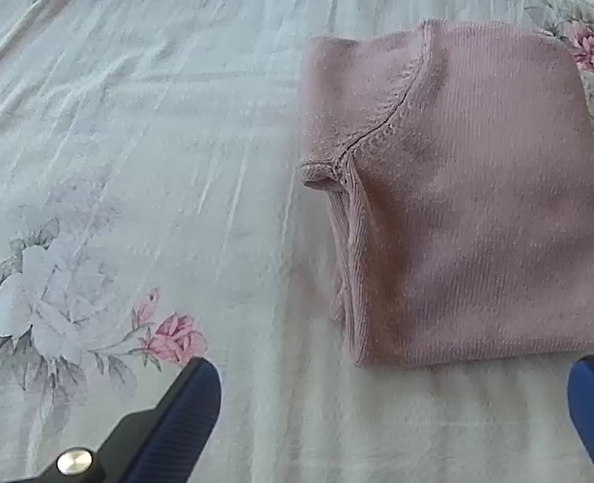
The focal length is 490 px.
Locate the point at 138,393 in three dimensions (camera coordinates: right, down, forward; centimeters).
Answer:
(-11.6, 10.6, 31.7)

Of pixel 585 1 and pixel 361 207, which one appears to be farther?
pixel 585 1

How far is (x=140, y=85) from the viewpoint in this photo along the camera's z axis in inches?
16.82

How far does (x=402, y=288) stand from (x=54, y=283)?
26.8cm

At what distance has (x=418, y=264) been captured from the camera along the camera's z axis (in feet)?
1.03

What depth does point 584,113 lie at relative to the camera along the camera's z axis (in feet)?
1.02

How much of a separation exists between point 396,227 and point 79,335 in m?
0.25

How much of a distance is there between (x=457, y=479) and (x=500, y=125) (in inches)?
10.02

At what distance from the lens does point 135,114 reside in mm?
412

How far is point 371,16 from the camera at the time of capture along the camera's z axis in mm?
457

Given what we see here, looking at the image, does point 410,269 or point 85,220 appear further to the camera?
point 85,220

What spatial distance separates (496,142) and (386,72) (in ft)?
0.34

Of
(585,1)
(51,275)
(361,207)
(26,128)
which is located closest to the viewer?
(361,207)

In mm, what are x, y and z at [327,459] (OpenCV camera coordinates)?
(15, 143, 294)

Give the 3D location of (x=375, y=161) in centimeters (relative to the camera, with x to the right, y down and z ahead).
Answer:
(5.2, -5.3, 31.6)

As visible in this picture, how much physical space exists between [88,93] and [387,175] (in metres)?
0.31

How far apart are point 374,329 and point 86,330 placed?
21.3 cm

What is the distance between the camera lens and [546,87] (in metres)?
0.32

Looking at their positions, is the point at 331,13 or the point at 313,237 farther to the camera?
the point at 331,13

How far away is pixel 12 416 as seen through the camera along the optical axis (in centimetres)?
30.6

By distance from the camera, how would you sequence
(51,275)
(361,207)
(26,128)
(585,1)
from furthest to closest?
(585,1)
(26,128)
(51,275)
(361,207)

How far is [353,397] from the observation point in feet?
1.02

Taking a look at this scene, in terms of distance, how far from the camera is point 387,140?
32.3 centimetres
